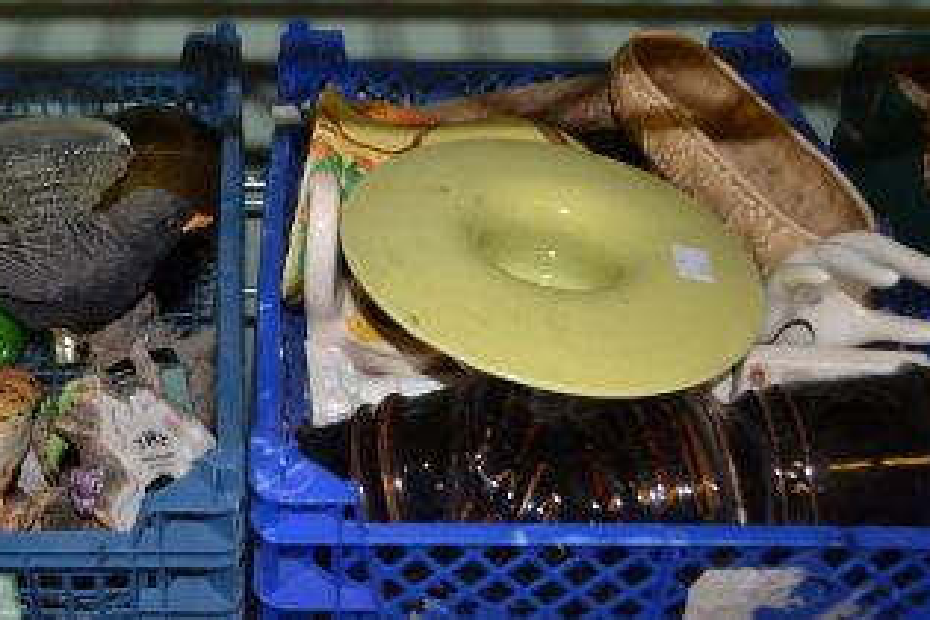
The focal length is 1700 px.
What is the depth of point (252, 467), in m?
0.919
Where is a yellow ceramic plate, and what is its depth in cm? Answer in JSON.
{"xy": [553, 267], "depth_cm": 110.3}
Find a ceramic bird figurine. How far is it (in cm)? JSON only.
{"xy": [75, 261], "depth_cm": 111.2}
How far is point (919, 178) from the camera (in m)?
1.177
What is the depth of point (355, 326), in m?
1.075
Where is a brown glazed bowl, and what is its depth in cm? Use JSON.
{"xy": [730, 146], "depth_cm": 118.9}
